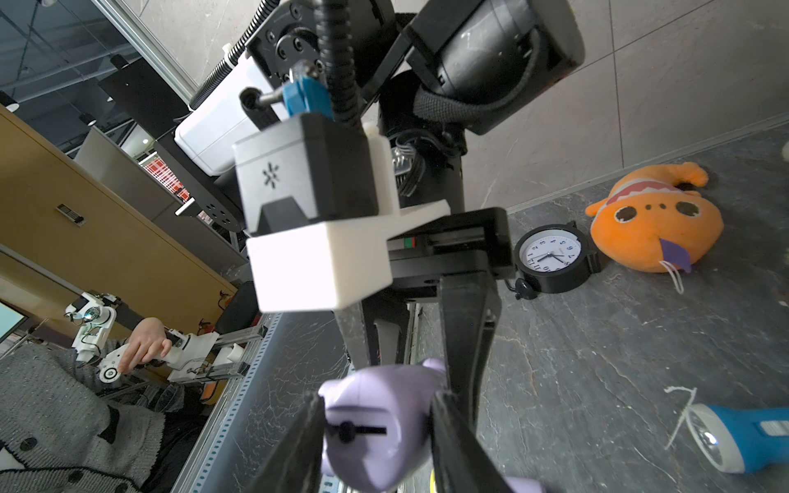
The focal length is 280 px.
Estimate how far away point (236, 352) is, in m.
0.840
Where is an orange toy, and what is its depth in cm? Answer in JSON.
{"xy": [656, 223], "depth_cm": 32.5}
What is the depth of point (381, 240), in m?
0.088
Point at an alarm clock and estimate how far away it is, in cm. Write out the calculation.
Position in the image: (557, 259)
Edge pixels: (543, 226), (557, 292)
Apparent span = sqrt((557 - 543)**2 + (292 - 226)**2) = 67 px
True span ~ 10.9 cm
Depth = focal length * true span / apparent span = 280 * 10.9 / 67 = 45.6 cm
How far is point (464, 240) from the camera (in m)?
0.134
